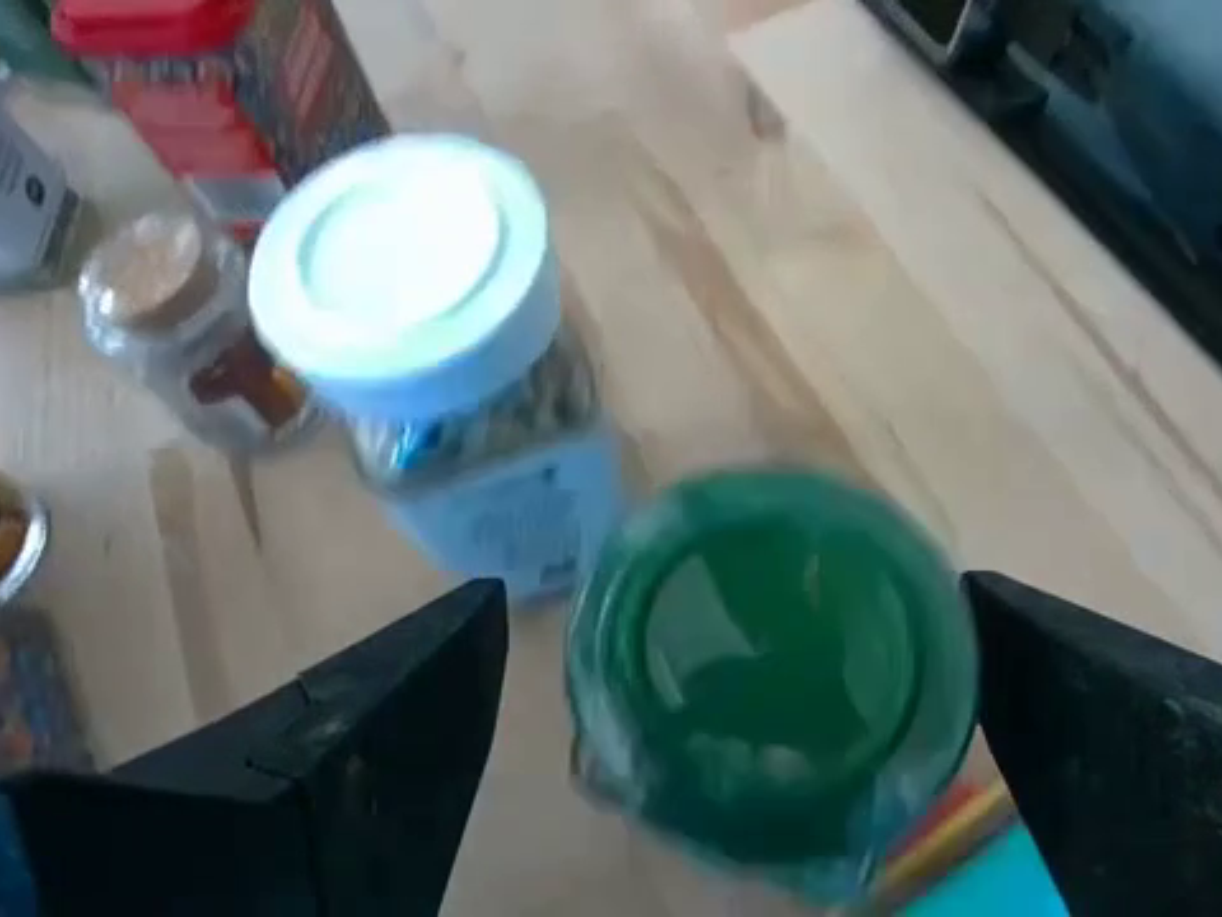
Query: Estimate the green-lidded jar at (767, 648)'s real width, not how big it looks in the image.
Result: 1.8 inches
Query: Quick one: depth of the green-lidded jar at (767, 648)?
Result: 3.5 inches
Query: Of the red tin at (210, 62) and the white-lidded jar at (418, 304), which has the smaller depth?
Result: the white-lidded jar
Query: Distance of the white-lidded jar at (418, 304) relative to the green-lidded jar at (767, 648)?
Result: 2.6 inches
